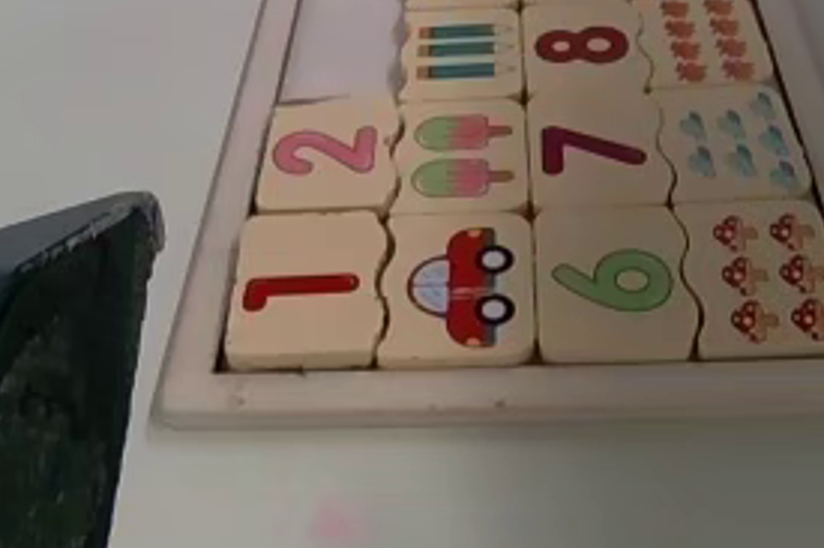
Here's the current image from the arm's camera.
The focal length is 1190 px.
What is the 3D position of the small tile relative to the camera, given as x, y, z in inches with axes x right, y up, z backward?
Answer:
(0.1, -1.3, -8.5)
